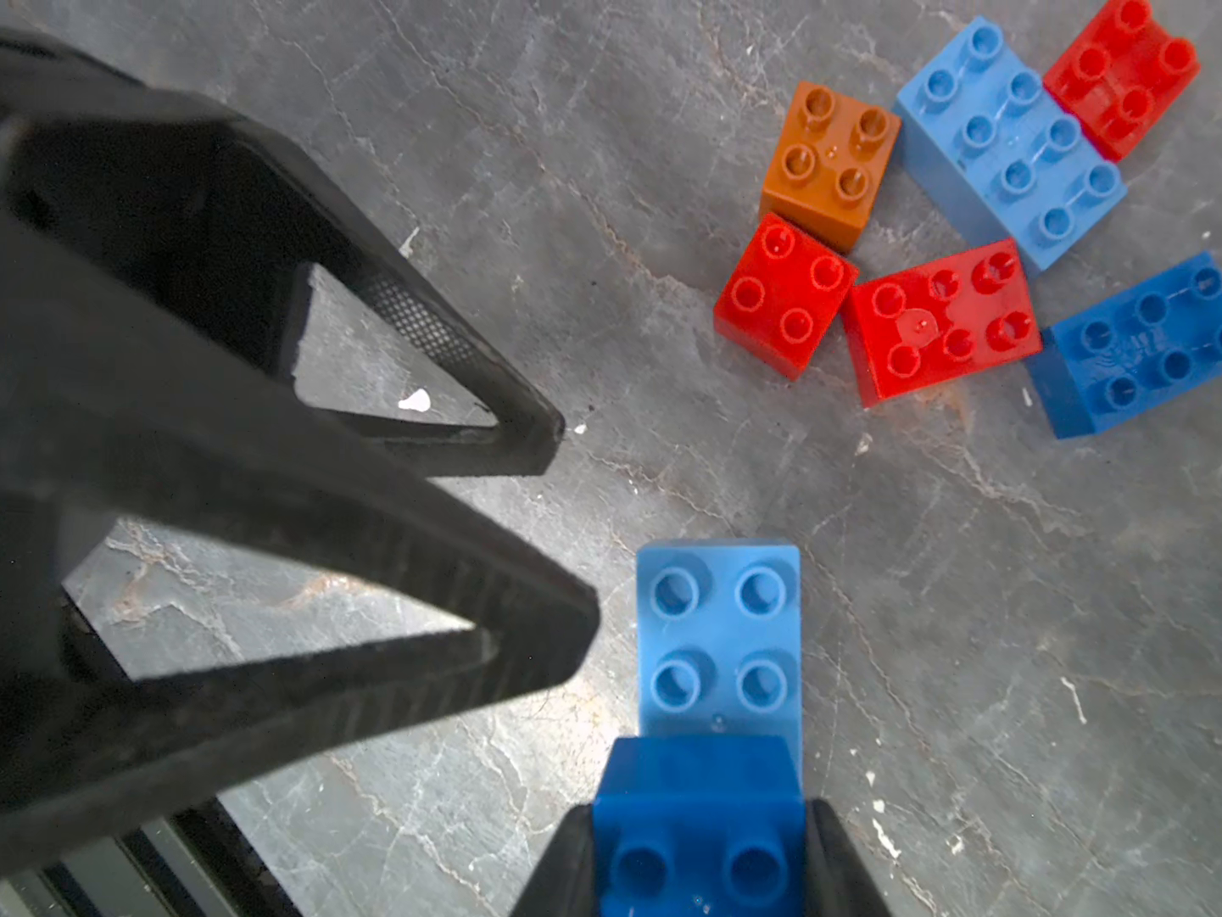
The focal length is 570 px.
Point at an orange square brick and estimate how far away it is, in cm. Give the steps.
Position in the image: (834, 150)
Edge pixels: (776, 150), (879, 186)
Span in the image = sqrt((879 - 776)^2 + (186 - 150)^2) = 109 px
Actual span ≈ 3.1 cm
Distance = focal length * actual span / span in the image = 570 * 3.1 / 109 = 16.2 cm
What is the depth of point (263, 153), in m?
0.101
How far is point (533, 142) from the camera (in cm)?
18.7
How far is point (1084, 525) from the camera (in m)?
0.181
